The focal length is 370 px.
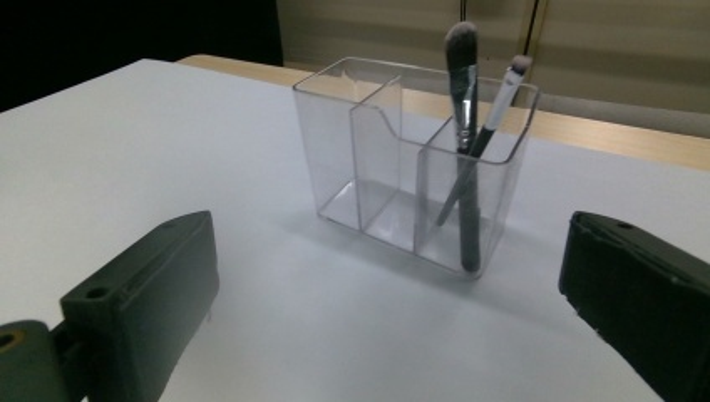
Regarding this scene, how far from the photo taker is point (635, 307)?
2.76 inches

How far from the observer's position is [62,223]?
0.292 metres

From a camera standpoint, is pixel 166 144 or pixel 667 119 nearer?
pixel 166 144

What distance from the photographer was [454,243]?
0.212 meters

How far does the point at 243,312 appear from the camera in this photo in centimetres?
21.6

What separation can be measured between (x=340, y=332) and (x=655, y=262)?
0.162m

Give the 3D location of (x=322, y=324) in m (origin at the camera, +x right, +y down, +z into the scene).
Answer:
(-0.018, 0.071, 0.207)

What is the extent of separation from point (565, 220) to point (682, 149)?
19.8cm

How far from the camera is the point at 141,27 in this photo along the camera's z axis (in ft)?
2.946

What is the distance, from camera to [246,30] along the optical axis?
1.203m

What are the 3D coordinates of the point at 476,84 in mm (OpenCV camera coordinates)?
(68, -64, 202)

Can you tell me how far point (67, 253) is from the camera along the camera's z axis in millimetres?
265

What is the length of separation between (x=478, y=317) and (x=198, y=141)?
1.046 ft

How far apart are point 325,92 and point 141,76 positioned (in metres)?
0.443

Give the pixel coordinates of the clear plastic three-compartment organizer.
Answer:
(414, 158)

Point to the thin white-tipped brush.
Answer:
[493,118]

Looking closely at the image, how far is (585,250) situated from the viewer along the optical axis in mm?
81

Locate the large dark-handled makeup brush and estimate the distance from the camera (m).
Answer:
(463,143), 0.210 m

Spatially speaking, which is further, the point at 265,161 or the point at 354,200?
the point at 265,161

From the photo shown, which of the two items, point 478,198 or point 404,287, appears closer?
point 478,198
